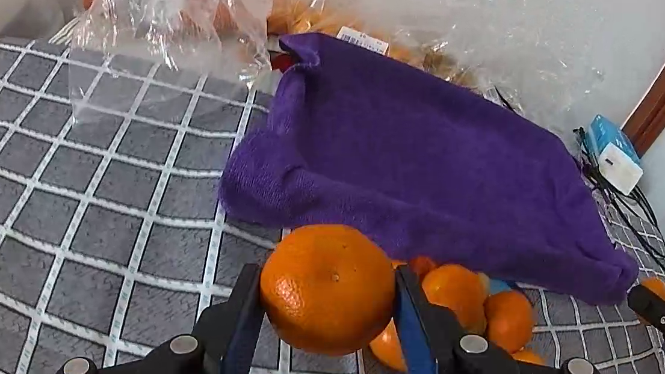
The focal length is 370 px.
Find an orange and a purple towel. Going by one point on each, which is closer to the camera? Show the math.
Orange: pixel (325, 279), depth ≈ 10.1 cm
Purple towel: pixel (392, 151), depth ≈ 30.9 cm
Depths: 10.1 < 30.9
Answer: orange
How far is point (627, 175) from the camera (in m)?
0.453
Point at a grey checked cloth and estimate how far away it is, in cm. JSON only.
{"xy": [37, 239], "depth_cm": 15.7}
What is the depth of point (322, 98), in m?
0.319
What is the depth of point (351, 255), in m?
0.108
